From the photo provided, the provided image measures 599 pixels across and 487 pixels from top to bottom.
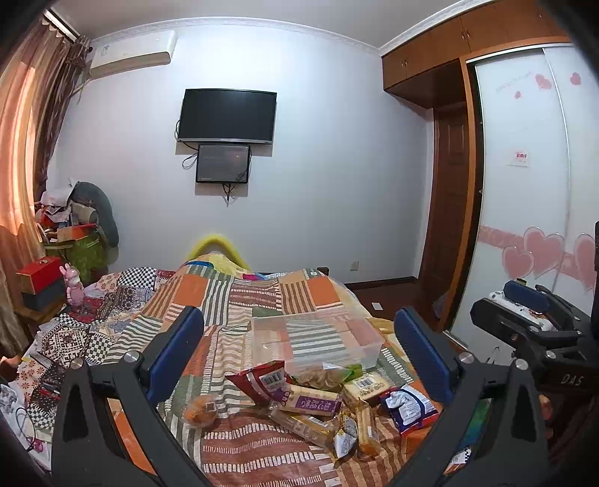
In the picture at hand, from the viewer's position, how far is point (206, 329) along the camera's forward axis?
63.3 centimetres

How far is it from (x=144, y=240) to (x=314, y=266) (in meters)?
1.48

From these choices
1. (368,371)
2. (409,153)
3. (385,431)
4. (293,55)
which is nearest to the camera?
(385,431)

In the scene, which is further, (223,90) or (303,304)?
(223,90)

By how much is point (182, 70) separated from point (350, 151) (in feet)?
5.33

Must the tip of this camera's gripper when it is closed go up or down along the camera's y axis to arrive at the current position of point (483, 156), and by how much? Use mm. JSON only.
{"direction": "up", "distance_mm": 562}

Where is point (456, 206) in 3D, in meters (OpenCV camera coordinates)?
(1.488, -0.342, 1.807)

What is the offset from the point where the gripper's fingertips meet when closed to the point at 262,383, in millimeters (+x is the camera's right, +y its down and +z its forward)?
(-55, 172, 158)

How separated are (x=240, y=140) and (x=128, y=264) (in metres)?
1.36

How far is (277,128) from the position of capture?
64.99 inches

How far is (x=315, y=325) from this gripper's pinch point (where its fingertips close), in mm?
497

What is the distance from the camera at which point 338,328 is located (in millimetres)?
567

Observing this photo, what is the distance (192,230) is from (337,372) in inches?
63.48

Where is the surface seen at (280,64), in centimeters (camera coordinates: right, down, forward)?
(-16.8, -149.1, 150.2)

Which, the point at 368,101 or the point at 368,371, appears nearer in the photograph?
the point at 368,371

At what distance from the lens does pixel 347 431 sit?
22.2 centimetres

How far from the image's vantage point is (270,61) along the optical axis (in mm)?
1473

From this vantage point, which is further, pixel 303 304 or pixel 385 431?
pixel 303 304

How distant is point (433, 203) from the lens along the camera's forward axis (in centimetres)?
212.0

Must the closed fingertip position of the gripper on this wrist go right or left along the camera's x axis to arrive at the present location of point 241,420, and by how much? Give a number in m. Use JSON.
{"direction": "left", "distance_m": 0.095}

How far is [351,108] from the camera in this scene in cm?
177.5

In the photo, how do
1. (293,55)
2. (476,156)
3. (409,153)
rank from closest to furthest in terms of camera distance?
1. (476,156)
2. (293,55)
3. (409,153)

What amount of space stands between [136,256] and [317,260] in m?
1.57

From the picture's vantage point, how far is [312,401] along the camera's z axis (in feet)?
0.95

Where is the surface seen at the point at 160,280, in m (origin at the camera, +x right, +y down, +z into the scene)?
(-0.721, 0.197, 1.023)

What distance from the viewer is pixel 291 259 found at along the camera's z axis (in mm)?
1950

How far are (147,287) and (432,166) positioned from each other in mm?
2696
